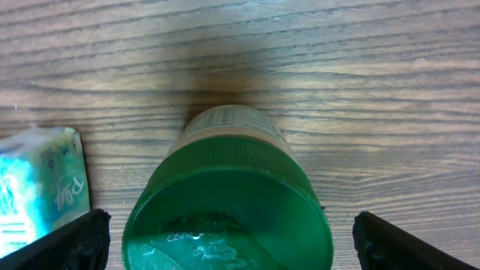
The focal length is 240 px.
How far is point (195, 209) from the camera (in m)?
0.07
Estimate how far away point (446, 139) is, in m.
0.15
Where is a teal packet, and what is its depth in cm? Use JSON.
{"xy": [43, 184], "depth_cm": 11.5}
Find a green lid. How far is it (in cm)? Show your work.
Location: (227, 214)
Endpoints: (137, 203), (317, 203)
Span in pixels = 317 − 137 = 180 px
True span ≈ 5.0 cm
Depth = focal length × true span ÷ span in pixels = 240 × 5.0 ÷ 180 = 6.7 cm
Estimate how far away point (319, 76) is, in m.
0.14
